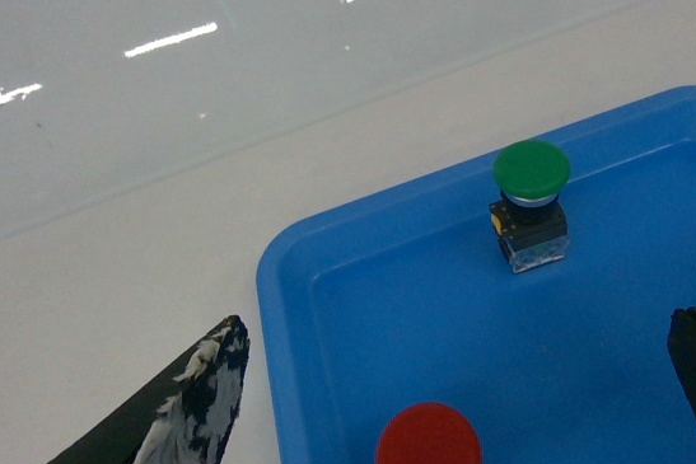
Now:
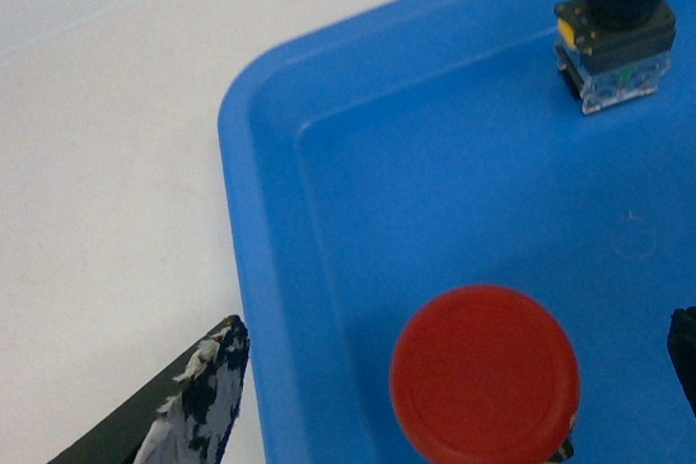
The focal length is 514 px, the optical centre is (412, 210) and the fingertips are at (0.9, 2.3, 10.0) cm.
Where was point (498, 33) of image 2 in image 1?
[456, 212]
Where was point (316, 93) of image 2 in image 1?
[325, 253]
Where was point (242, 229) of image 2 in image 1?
[273, 358]
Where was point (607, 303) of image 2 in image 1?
[526, 413]
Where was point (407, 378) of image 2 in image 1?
[386, 459]
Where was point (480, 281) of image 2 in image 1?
[436, 398]
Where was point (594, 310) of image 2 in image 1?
[518, 418]
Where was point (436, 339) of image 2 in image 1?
[401, 435]
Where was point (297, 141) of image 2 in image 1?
[310, 289]
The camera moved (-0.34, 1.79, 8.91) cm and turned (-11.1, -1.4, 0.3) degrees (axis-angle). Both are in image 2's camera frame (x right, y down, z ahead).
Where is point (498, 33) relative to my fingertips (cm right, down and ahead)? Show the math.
Same point in image 1: (456, 212)
Lens distortion: small
Corrected for the turn = (456, 212) rotated by (11.1, 1.4, -0.3) degrees = (469, 111)
Shift in y = 111 - 33 = 78 px
Pixels from centre = 111 - 210 = -99 px
Depth = (focal length × move down - pixels from centre × move ahead) / shift = (514 × 1.79 - (-99) × 8.91) / 78 = (920.06 - (-882.09)) / 78 = 1802.15 / 78 = 23.1 cm
Right of the camera = (x - centre x) × depth / focal length = (498 - 412) × 23.1 / 514 = 3.9 cm
Down from the camera = (y - centre y) × depth / focal length = (33 - 210) × 23.1 / 514 = -8.0 cm
Offset = (right, down, depth) - fingertips = (3.9, -8.0, 23.1) - (0.9, 2.3, 10.0) = (3.0, -10.3, 13.1) cm
Is that point where the fingertips would close? no
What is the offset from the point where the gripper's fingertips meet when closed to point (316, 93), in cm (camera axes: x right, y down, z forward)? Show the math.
Same point in image 1: (325, 253)
Lens distortion: small
Corrected for the turn = (325, 253) rotated by (11.1, 1.4, -0.3) degrees = (338, 154)
Shift in y = 154 - 93 = 61 px
Pixels from centre = 154 - 210 = -56 px
Depth = (focal length × move down - pixels from centre × move ahead) / shift = (514 × 1.79 - (-56) × 8.91) / 61 = (920.06 - (-498.96)) / 61 = 1419.02 / 61 = 23.3 cm
Right of the camera = (x - centre x) × depth / focal length = (316 - 412) × 23.3 / 514 = -4.4 cm
Down from the camera = (y - centre y) × depth / focal length = (93 - 210) × 23.3 / 514 = -5.3 cm
Offset = (right, down, depth) - fingertips = (-4.4, -5.3, 23.3) - (0.9, 2.3, 10.0) = (-5.3, -7.6, 13.3) cm
Is that point where the fingertips would close? no
